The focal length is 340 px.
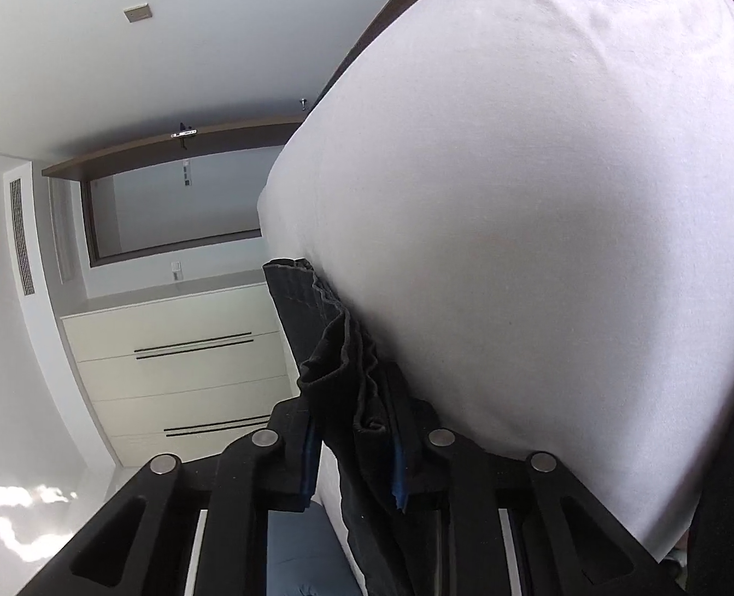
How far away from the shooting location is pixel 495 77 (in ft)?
0.206

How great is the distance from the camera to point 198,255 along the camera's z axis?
9.840ft

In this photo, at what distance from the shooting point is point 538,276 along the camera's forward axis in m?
0.069

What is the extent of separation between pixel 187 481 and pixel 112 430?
387.6 centimetres

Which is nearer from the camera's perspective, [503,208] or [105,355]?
[503,208]

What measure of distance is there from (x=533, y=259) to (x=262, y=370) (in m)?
3.263

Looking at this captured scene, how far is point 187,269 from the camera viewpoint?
2.965m

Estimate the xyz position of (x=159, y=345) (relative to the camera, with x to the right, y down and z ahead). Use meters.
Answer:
(-1.872, 0.435, 2.642)

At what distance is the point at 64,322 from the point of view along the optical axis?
224.0cm

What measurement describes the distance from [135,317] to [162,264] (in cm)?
61.8

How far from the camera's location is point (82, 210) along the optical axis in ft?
8.103

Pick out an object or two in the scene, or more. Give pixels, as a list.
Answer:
- bed (552, 208)
- pants (306, 317)

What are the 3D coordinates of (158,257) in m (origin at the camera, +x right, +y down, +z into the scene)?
(-2.033, -0.396, 2.855)

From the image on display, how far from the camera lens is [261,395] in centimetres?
312.0

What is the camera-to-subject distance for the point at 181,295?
8.775ft

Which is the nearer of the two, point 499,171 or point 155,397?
point 499,171

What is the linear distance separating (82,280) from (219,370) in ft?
6.069
